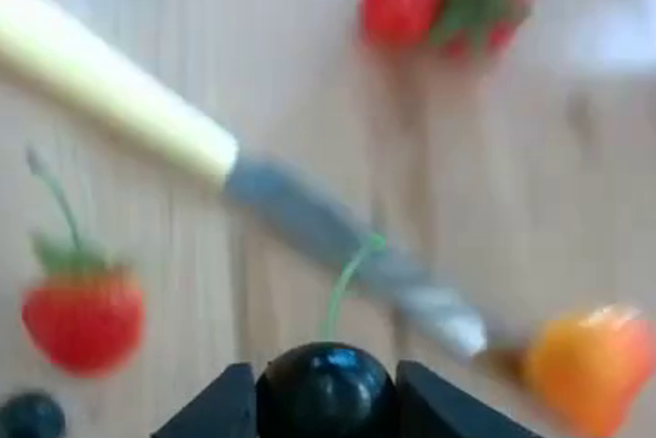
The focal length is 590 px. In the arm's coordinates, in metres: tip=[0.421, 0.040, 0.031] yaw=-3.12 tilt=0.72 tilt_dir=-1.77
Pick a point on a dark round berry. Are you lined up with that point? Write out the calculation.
Dark round berry: at (326, 411)
Going straight down, the gripper lands at: (334, 395)
Gap right in the picture: about -0.006 m
Gap up in the picture: about -0.006 m
Picture right, in the arm's axes = (cos(yaw), sin(yaw)) = (cos(-3.12), sin(-3.12)) = (-1.000, -0.022)
Picture up, in the arm's axes = (-sin(yaw), cos(yaw)) = (0.022, -1.000)
Move = gap right * picture right + gap up * picture up = -0.006 * (-1.000, -0.022) + (-0.006) * (0.022, -1.000) = (0.006, 0.006) m
Target = tip + move = (0.421, 0.040) + (0.006, 0.006) = (0.427, 0.046) m
Distance to move = sqrt(0.006^2 + 0.006^2) = 0.008 m
Lined up (within 0.02 m)? 0.008 < 0.02, so yes
